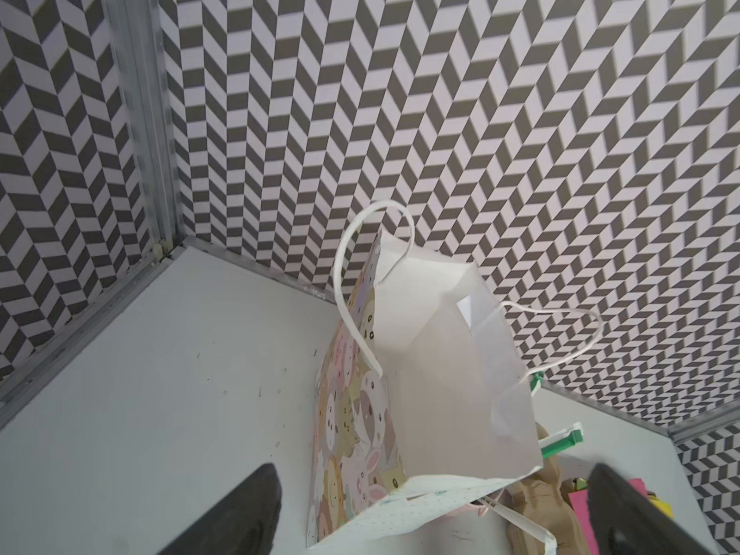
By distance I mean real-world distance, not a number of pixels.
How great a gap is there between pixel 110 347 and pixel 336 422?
323mm

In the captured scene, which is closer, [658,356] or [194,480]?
[194,480]

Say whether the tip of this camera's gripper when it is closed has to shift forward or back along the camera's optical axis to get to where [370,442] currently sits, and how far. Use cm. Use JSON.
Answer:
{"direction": "forward", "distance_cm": 12.0}

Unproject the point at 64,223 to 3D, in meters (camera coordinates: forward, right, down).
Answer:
(0.444, -0.349, -0.055)

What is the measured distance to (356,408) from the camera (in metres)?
0.24

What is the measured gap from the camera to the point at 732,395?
545 mm

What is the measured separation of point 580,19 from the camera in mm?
302

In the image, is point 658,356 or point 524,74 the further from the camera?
point 658,356

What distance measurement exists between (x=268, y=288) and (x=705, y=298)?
749 mm

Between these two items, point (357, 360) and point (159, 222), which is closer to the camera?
point (357, 360)

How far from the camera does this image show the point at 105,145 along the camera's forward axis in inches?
18.01

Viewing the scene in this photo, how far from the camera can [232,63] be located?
1.389 feet

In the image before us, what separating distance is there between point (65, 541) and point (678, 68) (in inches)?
29.41

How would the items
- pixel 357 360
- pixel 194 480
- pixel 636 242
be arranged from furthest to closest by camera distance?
pixel 636 242, pixel 194 480, pixel 357 360

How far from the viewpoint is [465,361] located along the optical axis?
12.77 inches

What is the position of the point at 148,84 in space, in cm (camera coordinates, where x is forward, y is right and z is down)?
(43.7, -25.0, -20.8)

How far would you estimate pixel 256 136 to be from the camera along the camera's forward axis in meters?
0.47

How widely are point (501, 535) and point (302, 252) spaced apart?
523mm

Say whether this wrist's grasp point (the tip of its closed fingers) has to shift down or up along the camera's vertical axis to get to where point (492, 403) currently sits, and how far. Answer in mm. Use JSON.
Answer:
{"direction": "down", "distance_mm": 55}

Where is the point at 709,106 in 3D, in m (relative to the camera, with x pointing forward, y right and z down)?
(0.304, 0.388, -0.188)

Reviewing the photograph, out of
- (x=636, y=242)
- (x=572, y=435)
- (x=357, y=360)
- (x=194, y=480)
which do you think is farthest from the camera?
(x=636, y=242)

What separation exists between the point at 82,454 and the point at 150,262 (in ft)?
0.95

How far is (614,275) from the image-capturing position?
1.483ft

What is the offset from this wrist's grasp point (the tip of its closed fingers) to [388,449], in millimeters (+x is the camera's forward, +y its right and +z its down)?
(94, -4, 41)

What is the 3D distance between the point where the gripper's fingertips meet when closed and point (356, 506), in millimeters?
171

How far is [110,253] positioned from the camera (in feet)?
1.72

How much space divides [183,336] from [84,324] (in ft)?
0.40
